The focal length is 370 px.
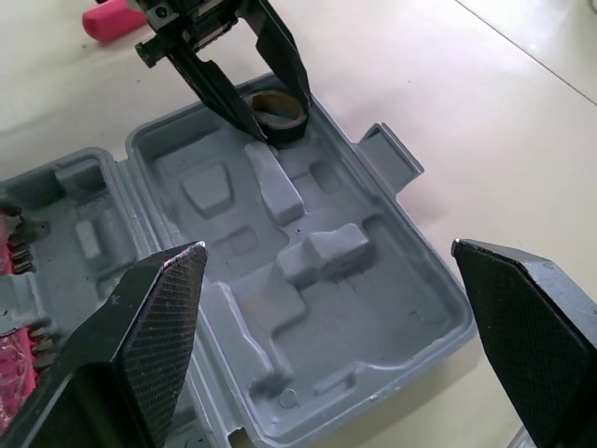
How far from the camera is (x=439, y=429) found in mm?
165

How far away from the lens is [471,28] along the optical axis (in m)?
0.290

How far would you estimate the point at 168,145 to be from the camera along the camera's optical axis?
0.236 meters

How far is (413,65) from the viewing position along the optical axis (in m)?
0.270

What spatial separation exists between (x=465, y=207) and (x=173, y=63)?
18.9cm

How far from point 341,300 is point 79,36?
0.297 meters

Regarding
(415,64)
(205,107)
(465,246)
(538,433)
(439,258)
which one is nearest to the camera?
(538,433)

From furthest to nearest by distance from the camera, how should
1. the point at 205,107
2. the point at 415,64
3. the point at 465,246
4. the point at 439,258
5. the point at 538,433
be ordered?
1. the point at 415,64
2. the point at 205,107
3. the point at 439,258
4. the point at 465,246
5. the point at 538,433

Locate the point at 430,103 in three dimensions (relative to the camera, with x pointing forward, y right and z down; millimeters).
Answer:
(252, 91, -85)

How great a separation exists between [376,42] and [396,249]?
0.581 ft

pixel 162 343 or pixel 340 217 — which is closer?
pixel 162 343

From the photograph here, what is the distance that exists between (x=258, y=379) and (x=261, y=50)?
19.2cm

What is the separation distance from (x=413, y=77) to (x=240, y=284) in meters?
0.192

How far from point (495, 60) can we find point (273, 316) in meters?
0.251

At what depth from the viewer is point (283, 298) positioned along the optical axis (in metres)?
0.190

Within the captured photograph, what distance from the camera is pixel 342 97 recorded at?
0.838 ft

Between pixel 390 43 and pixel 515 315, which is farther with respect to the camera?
pixel 390 43

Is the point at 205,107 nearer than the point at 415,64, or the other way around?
the point at 205,107

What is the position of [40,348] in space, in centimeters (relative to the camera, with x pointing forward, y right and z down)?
(17.7, -12.5, 5.9)

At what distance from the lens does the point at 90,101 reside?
10.36 inches

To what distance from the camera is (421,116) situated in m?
0.247

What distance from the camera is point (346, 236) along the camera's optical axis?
0.193 meters

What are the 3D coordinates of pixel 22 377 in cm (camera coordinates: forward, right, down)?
(16.7, -12.6, 6.9)
